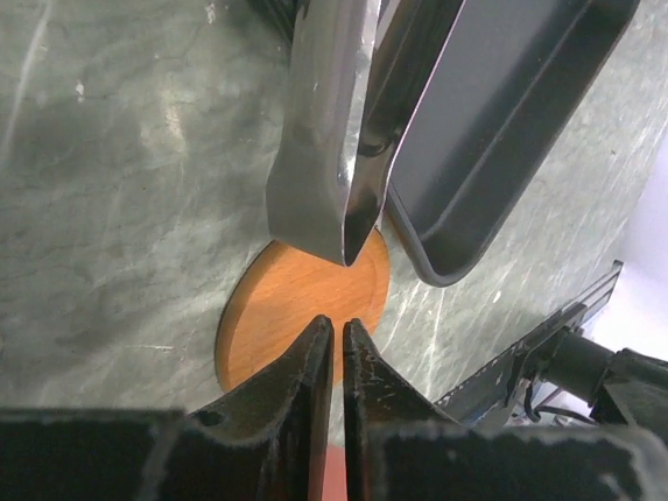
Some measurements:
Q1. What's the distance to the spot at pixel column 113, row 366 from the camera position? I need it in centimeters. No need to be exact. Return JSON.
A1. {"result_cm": 15}

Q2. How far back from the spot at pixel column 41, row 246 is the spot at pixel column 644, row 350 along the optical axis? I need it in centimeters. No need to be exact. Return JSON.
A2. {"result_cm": 63}

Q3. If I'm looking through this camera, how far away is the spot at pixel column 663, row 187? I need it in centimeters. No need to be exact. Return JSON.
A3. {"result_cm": 69}

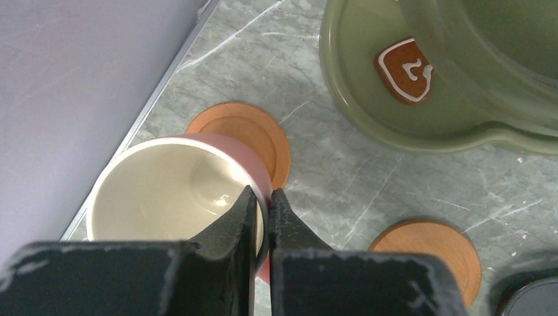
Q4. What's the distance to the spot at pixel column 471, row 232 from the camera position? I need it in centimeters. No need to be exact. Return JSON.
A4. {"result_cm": 23}

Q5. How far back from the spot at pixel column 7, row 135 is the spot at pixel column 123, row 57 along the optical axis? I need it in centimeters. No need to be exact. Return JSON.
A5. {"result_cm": 4}

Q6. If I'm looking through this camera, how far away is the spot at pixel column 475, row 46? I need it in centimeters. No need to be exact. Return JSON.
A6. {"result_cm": 9}

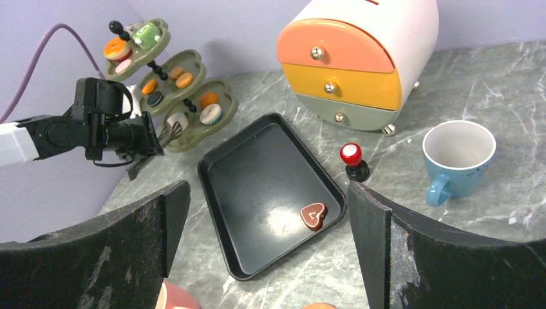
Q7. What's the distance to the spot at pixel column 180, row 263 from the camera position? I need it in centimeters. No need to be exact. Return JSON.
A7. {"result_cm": 56}

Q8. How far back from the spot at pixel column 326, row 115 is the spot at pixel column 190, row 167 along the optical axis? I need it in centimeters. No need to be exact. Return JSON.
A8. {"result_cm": 16}

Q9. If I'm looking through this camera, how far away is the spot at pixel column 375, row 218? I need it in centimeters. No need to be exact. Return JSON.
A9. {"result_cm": 10}

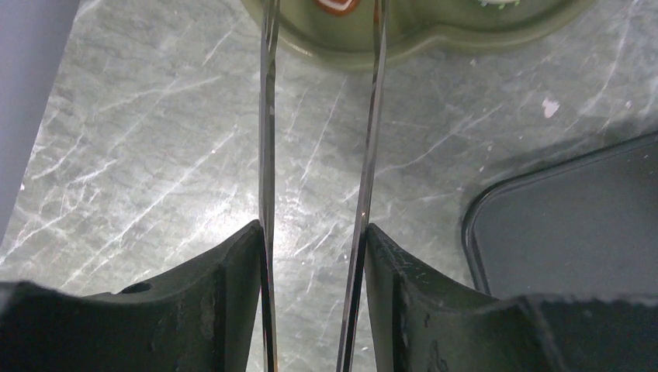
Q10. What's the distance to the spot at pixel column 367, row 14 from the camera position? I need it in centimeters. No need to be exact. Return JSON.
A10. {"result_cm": 22}

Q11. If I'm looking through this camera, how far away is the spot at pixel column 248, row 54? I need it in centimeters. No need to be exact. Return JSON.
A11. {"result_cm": 23}

